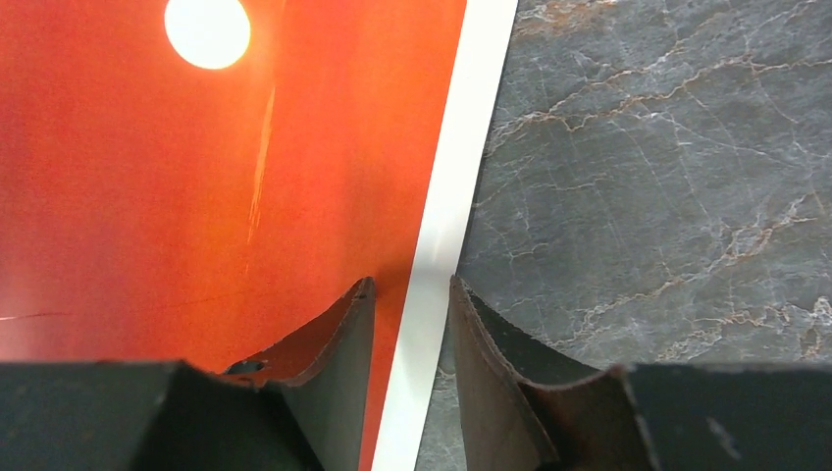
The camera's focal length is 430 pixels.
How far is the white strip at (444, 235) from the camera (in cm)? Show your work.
Physical size: about 1.5 cm
Edges: (420, 230), (462, 239)
Apparent size = sqrt((462 - 420)^2 + (239 - 230)^2) = 43 px
Distance = focal length * physical size / apparent size = 430 * 1.5 / 43 = 15.0 cm
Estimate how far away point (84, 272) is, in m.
0.173
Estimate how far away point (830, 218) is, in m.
0.127
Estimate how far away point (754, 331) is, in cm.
13.5
